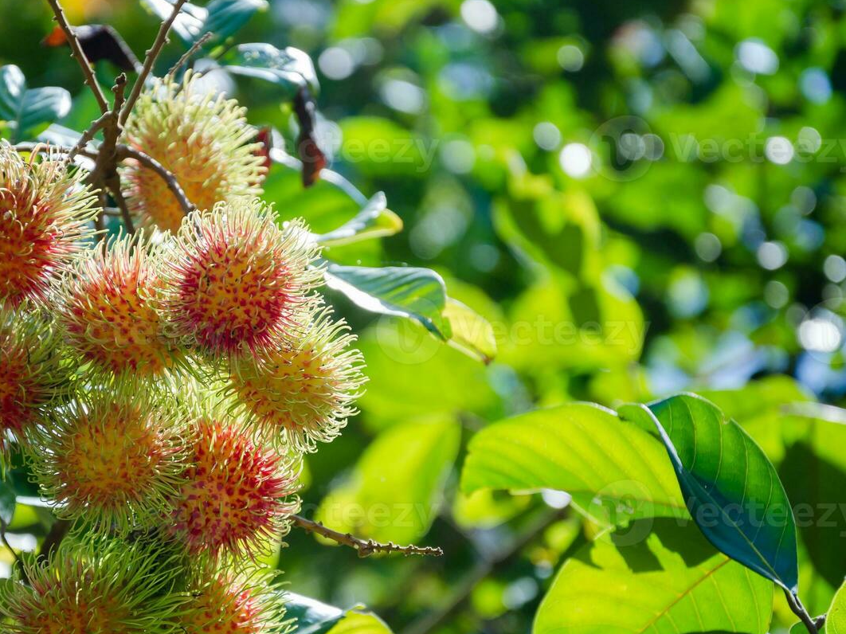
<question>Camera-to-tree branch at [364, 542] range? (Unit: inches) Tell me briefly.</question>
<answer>17.0 inches from the camera.</answer>
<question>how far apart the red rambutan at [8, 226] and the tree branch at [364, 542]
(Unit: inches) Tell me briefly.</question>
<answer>Somewhere around 5.9 inches.</answer>
